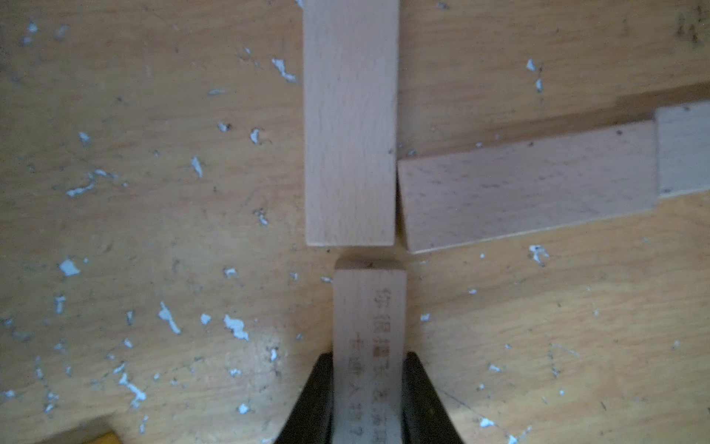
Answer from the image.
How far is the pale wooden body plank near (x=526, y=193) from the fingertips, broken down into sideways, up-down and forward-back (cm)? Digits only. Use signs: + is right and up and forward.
(5.3, 6.0, 1.5)
